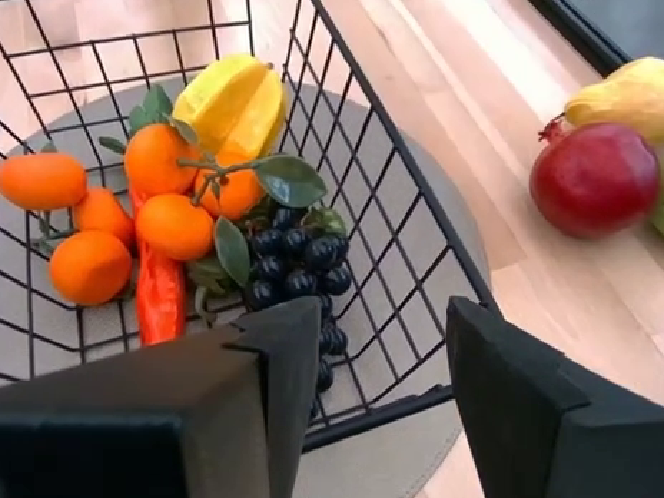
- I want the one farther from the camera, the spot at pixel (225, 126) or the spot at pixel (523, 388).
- the spot at pixel (225, 126)
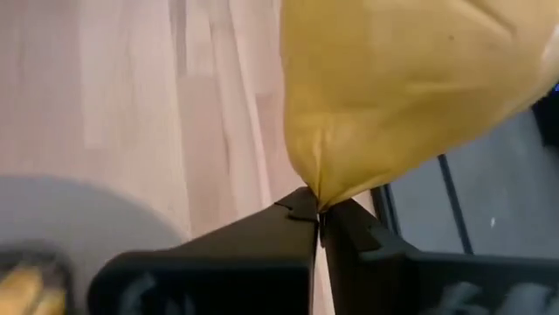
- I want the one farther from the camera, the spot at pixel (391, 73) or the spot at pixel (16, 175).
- the spot at pixel (16, 175)
